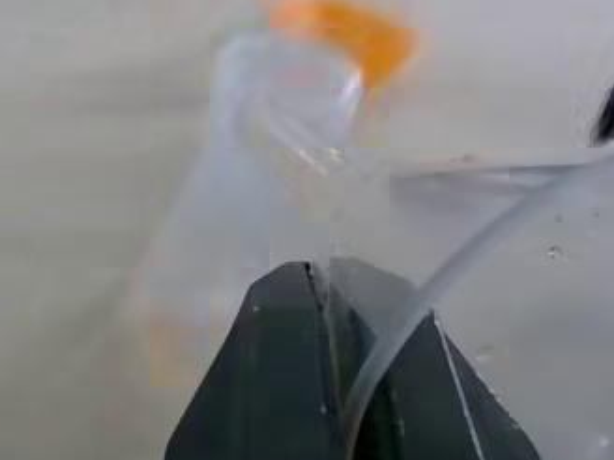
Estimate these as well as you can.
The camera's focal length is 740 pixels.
(1) For this photo, is the point at (122,275) or the point at (362,449) closer to the camera?
Solution: The point at (362,449)
(2) Report the depth value at the point at (300,432). (Unit: centimetres) No need to be exact. Write numbers in words.
Solution: Six centimetres
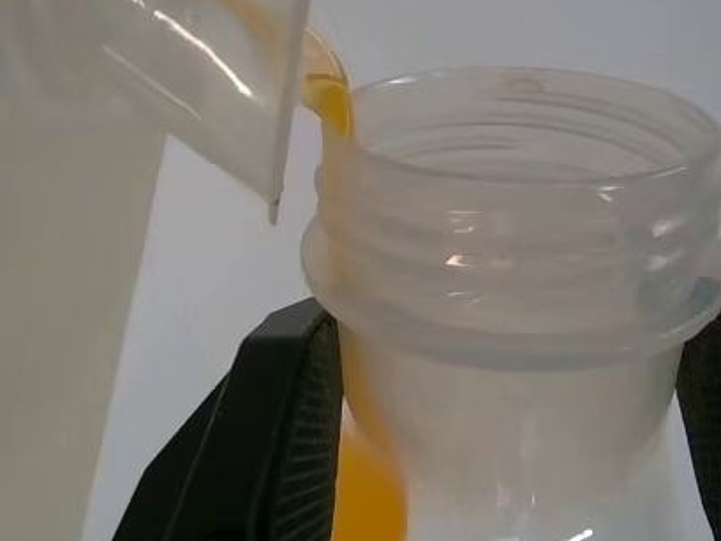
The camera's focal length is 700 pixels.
(3) Report the depth value at the point at (720,360). (Unit: centimetres) No need to be exact. Write numbers in words.
Solution: Eight centimetres
